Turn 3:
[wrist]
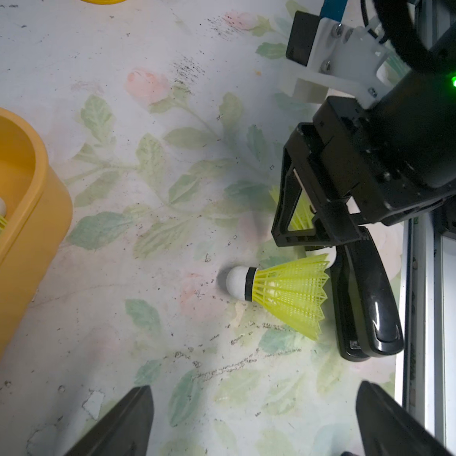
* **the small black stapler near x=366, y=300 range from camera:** 19 cm
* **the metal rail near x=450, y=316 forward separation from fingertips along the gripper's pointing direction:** 13 cm
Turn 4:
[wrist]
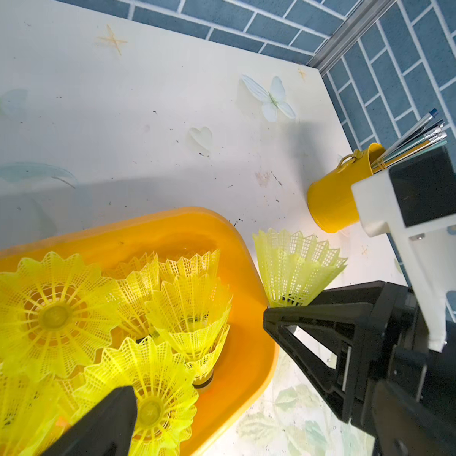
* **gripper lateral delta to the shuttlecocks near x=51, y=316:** left 12 cm
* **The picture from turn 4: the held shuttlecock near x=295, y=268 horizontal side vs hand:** right
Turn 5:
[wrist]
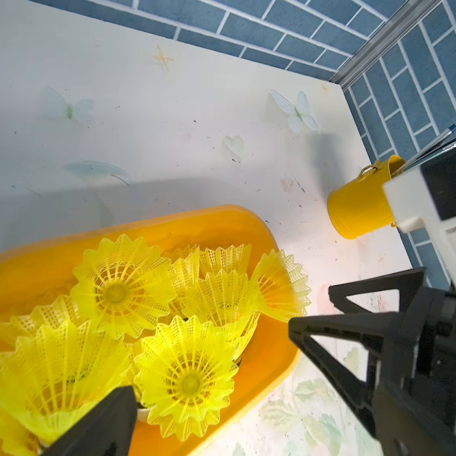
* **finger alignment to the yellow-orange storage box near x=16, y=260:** left 14 cm, then up 1 cm
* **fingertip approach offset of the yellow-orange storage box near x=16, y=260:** 7 cm
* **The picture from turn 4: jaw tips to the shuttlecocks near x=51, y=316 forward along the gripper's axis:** 6 cm
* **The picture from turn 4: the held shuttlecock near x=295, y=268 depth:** 18 cm
